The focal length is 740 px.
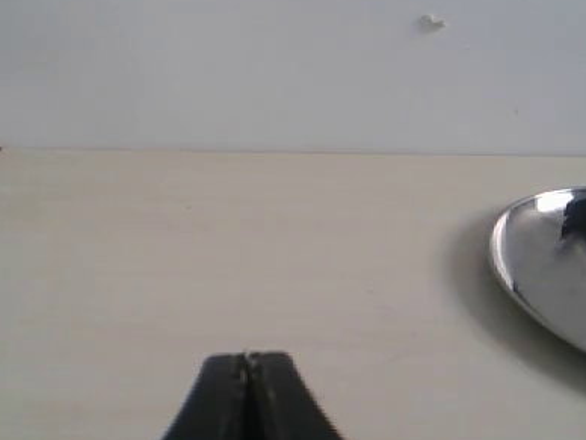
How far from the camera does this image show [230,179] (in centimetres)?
64.4

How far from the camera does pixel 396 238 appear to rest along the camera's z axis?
56.6 centimetres

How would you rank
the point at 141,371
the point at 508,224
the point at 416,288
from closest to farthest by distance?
the point at 141,371
the point at 416,288
the point at 508,224

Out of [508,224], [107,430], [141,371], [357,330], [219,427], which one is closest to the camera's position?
[219,427]

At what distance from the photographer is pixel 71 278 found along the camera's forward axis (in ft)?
1.641

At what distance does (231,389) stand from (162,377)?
33.1 cm

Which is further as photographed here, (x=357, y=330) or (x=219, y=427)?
(x=357, y=330)

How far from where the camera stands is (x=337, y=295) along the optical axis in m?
0.496

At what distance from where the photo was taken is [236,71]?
2.149ft

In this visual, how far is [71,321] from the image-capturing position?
1.509ft

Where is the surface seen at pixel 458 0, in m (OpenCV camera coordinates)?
(0.137, -0.183, 0.633)

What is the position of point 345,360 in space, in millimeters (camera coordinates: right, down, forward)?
(30, 82, 439)

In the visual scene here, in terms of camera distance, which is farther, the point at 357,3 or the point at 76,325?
the point at 357,3

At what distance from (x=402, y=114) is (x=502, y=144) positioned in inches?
3.94

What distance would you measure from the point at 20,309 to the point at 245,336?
0.483ft

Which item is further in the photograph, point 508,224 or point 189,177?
point 189,177

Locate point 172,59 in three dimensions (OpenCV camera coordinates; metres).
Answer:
(-0.105, -0.141, 0.646)

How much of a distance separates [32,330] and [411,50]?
1.300 feet

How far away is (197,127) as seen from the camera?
26.88 inches

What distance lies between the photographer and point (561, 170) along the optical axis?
0.686 metres

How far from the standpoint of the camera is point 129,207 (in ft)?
1.947

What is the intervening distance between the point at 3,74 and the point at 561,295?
1.599 feet

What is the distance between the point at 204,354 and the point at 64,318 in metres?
0.097
